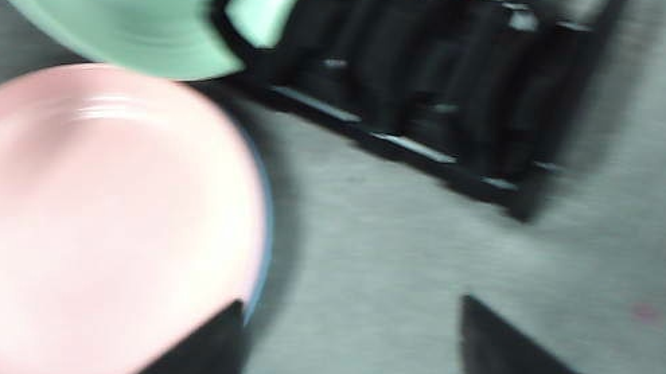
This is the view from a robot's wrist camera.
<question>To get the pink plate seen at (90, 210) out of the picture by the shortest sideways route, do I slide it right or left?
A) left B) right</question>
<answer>A</answer>
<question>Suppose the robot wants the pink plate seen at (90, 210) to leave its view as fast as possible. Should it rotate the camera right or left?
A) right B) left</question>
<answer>A</answer>
